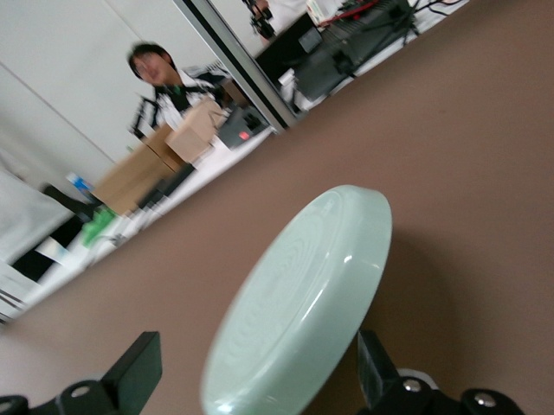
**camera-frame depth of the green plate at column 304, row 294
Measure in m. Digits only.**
0.173

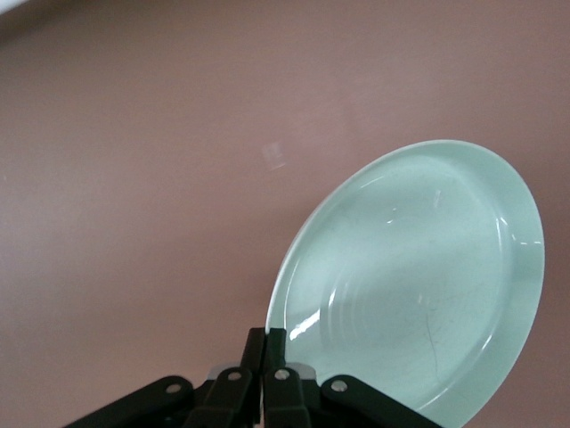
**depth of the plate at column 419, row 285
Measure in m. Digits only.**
0.176

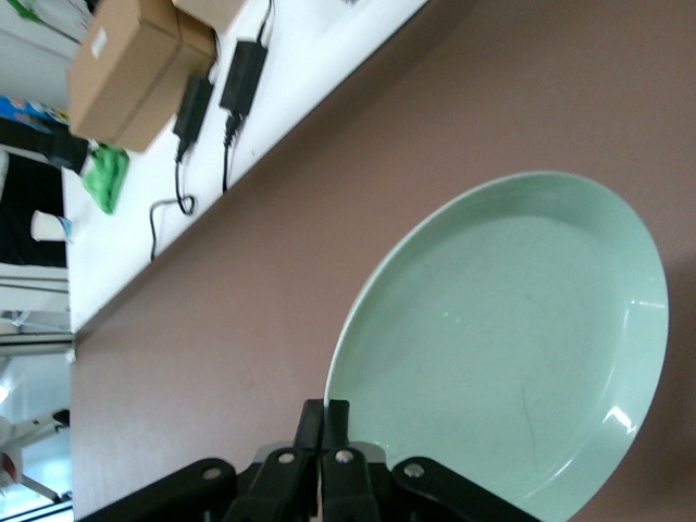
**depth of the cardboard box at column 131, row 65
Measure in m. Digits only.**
0.666

